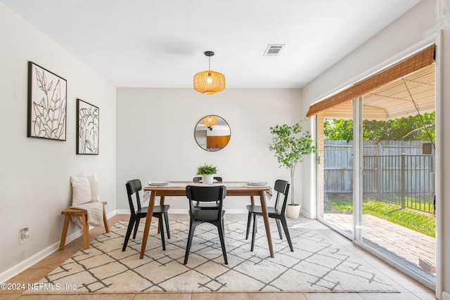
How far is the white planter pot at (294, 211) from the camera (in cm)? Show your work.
Opposite edges: (293, 204), (293, 218)
Actual size ≈ 26.7 cm
Apparent size = 218 - 204 = 14 px
Focal length ≈ 260 px
Depth = focal length * actual size / apparent size = 260 * 26.7 / 14 = 495.9 cm
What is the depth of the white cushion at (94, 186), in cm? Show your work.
Opposite edges: (92, 175), (95, 201)
Actual size ≈ 37.0 cm
Apparent size = sqrt((95 - 92)^2 + (201 - 175)^2) = 26 px
Depth = focal length * actual size / apparent size = 260 * 37.0 / 26 = 370.0 cm
